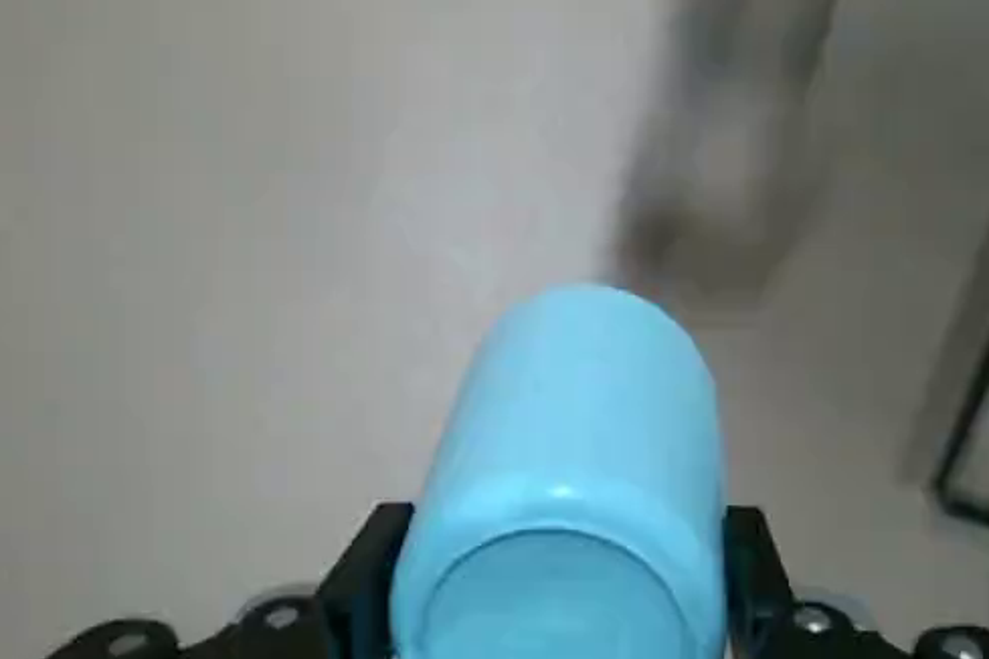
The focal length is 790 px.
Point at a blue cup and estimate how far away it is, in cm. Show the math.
Pixel: (559, 589)
Edges: (413, 520), (721, 520)
Size in the image = 721 - 413 = 308 px
True size ≈ 4.9 cm
Depth = focal length * true size / size in the image = 790 * 4.9 / 308 = 12.6 cm
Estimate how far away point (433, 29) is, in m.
0.32
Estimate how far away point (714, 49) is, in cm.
31.2
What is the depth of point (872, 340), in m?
0.33
